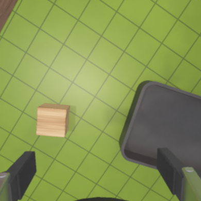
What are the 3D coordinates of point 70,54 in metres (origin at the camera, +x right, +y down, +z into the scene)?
(-0.054, -0.083, 0.390)

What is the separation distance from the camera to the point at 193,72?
39.6 cm

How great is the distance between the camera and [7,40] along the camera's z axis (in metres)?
0.386

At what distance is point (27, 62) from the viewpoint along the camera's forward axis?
1.285 ft

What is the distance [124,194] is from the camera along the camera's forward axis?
1.408ft

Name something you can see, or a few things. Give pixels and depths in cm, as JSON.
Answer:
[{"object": "tray", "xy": [191, 131], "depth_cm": 40.8}, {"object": "block", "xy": [52, 119], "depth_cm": 35.7}]

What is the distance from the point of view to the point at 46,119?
35.7 centimetres

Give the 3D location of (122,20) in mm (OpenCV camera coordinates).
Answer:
(39, -143, 382)

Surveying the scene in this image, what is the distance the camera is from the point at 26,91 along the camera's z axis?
39.9cm

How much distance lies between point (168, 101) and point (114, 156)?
0.150m

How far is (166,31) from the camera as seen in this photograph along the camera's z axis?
386 mm

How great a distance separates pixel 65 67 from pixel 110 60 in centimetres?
8.4

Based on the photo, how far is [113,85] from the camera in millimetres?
398
